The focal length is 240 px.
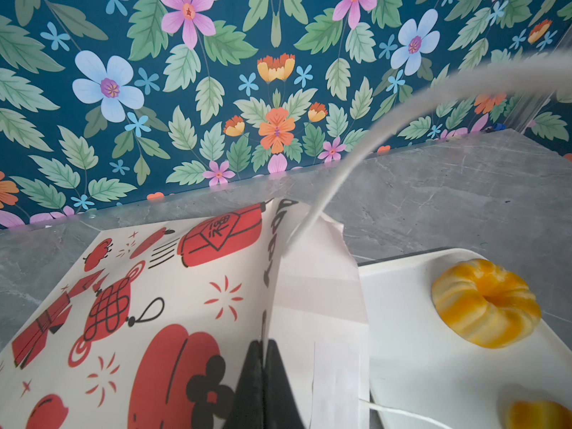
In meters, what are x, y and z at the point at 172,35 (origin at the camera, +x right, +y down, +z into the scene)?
(-0.156, -0.228, 0.315)

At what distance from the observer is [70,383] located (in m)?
0.135

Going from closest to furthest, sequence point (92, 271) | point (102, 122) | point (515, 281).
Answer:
point (92, 271)
point (515, 281)
point (102, 122)

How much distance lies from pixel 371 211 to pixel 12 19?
0.533 m

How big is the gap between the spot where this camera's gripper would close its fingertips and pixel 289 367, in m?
0.014

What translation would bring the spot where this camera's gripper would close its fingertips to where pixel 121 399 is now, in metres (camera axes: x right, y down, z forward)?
(-0.075, 0.036, 0.020)

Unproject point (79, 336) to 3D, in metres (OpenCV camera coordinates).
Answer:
(-0.149, 0.082, 0.158)

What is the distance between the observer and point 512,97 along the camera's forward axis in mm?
592

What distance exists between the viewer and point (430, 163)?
1.685 feet

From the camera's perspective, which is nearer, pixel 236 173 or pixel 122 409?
pixel 122 409

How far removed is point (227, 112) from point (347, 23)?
0.225 meters

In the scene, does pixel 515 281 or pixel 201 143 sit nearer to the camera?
pixel 515 281

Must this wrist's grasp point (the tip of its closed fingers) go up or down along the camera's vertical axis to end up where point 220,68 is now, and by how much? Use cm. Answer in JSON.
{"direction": "up", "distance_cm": 26.0}

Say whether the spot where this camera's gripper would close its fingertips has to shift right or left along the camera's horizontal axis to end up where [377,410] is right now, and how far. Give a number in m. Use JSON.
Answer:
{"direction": "right", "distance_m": 0.097}

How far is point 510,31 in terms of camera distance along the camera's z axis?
1.568 feet

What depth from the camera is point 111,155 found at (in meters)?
0.381

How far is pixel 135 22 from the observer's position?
294 millimetres

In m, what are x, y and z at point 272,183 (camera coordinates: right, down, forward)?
(-0.028, -0.055, 0.463)

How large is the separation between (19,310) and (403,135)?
2.411 feet

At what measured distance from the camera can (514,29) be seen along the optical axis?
0.478 m

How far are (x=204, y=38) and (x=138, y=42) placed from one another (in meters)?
0.087

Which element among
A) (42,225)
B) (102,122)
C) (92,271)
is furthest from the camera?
(42,225)

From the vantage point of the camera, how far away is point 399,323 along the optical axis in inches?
11.62

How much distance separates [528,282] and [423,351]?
0.188m

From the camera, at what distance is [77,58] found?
29.3cm

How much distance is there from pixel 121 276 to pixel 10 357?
0.139 meters

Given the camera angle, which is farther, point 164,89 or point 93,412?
point 164,89
